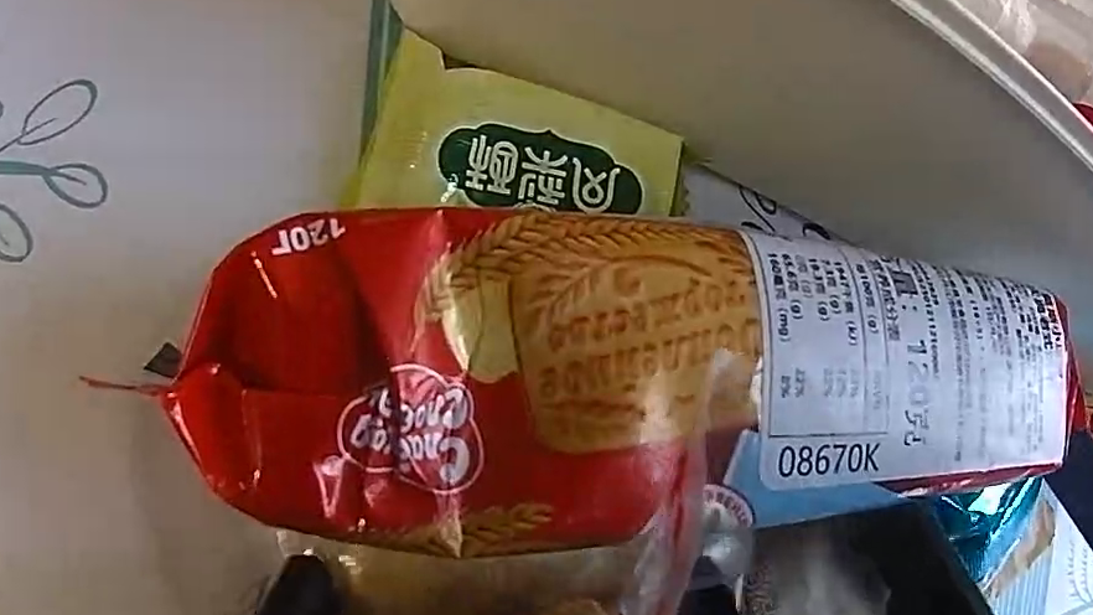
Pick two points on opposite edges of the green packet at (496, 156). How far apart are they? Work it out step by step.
Real size ~ 5.8 cm
Edges: (377, 117), (668, 213)
Size in pixels = sqrt((668 - 377)**2 + (213 - 117)**2) = 306 px
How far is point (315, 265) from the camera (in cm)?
8.4
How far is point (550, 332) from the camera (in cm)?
9.1
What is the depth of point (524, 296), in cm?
9.0
